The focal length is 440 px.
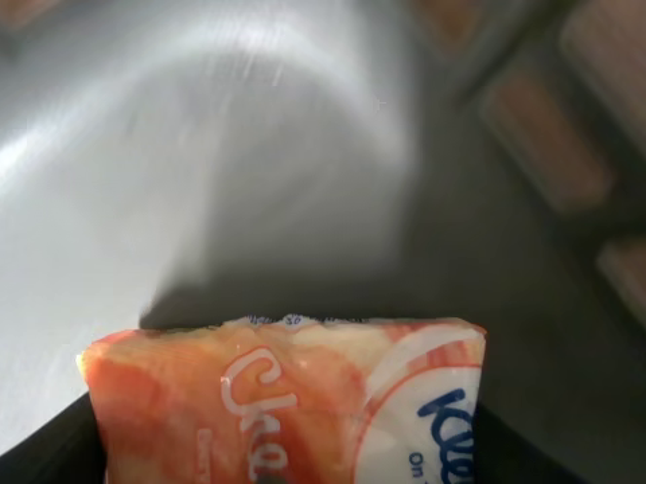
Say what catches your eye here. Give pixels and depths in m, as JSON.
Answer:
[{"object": "orange-and-white soft packet", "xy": [285, 383], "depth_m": 0.063}]

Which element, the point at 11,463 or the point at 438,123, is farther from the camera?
the point at 438,123

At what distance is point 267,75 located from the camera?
0.10m

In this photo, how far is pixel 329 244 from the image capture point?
98mm

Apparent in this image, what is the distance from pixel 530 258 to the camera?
0.320 ft

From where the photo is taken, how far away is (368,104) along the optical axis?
96 mm

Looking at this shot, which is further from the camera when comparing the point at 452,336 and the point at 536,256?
the point at 536,256

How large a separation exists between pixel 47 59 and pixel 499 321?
112 mm

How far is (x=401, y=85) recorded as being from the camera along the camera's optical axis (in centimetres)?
9.4

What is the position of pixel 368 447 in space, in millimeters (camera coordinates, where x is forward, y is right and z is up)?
(63, 6, -29)

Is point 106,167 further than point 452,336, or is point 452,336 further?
point 106,167

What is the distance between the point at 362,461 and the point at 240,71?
80 millimetres

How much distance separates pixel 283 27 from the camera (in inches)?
3.69

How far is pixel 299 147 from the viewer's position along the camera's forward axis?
0.10 metres

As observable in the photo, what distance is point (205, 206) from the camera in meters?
0.10

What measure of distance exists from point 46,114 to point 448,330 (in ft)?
0.30

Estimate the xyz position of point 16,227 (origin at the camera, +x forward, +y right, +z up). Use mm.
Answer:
(93, -69, 3)

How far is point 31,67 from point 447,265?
9.8 cm
